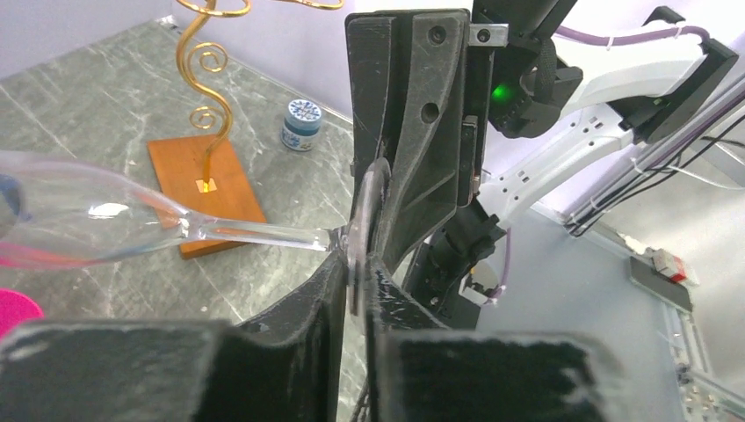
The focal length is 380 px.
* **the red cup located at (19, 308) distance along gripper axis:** 0.040 m
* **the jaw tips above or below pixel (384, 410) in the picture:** above
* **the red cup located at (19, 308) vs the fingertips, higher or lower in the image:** lower
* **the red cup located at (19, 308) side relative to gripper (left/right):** left
